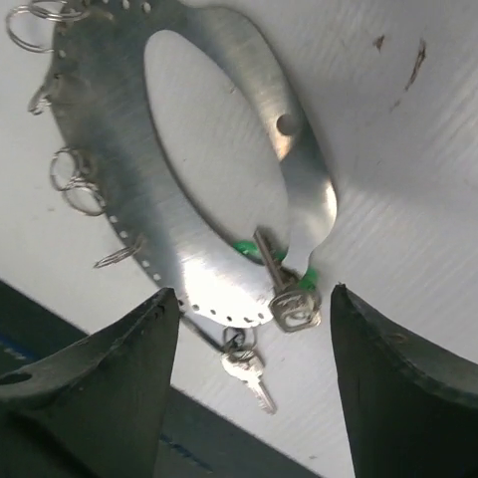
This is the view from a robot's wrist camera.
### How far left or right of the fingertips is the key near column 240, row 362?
Left by 0.009 meters.

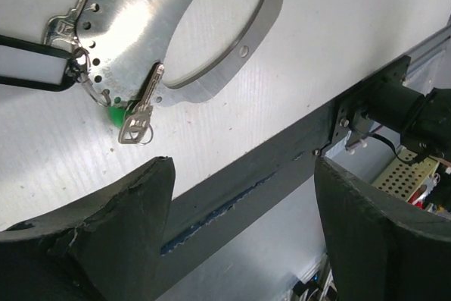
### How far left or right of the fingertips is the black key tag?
Left by 0.104 meters.

